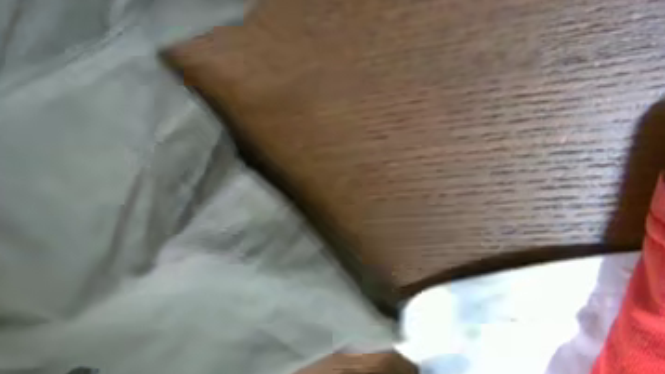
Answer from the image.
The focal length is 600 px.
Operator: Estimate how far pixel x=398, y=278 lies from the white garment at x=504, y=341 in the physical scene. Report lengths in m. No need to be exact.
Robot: The Euclidean distance from the white garment at x=504, y=341 to pixel x=398, y=278 measures 0.04 m.
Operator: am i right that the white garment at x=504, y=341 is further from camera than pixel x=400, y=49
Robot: Yes
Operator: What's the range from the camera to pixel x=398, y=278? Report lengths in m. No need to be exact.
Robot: The distance between the lens and pixel x=398, y=278 is 0.19 m.
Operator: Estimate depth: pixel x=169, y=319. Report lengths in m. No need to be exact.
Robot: Relative to the camera, pixel x=169, y=319 sits at a depth of 0.22 m.
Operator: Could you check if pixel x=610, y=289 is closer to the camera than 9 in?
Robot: Yes
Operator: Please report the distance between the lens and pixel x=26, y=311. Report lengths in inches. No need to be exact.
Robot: The camera sees pixel x=26, y=311 at a depth of 9 in.
